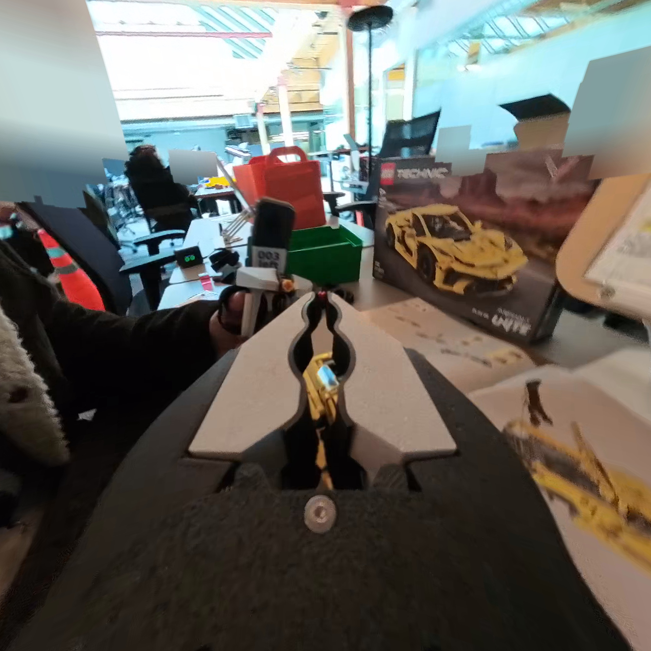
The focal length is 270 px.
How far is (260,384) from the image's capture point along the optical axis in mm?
82

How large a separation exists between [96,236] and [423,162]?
4.383 ft

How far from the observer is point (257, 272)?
0.200m

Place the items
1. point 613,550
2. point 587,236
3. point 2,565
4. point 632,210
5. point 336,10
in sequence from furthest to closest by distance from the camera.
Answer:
point 336,10
point 587,236
point 632,210
point 2,565
point 613,550

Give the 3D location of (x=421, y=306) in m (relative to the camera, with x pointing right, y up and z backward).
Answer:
(0.195, 0.040, -0.556)

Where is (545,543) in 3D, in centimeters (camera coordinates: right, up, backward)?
(3.9, -3.9, -4.9)

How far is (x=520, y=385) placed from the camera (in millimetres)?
333

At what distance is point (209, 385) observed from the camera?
0.268ft

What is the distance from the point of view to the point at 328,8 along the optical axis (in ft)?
13.564

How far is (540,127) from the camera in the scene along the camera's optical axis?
152.5 cm

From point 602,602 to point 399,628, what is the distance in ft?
0.911

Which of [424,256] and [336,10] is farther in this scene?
[336,10]

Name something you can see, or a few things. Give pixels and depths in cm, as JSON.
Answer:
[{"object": "tiny red pin", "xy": [321, 294], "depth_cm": 14.0}]

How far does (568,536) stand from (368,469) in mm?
267

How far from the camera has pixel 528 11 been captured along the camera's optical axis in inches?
132.81

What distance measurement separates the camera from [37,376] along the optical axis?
0.255m

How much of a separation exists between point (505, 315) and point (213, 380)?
1.594ft

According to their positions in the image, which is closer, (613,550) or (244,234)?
(613,550)
